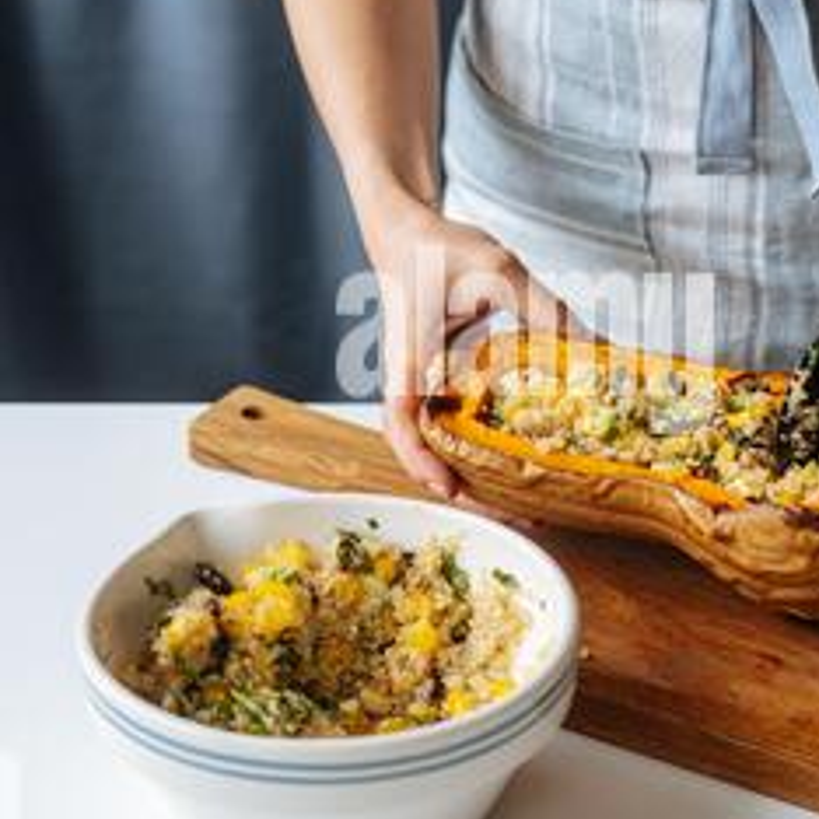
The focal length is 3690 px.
**Quick one: depth of the white ceramic bowl @ (334, 775), in metres?**
1.35 metres

**The roasted butternut squash half @ (694, 467) is how far from the camera, in metres?**
1.59 metres

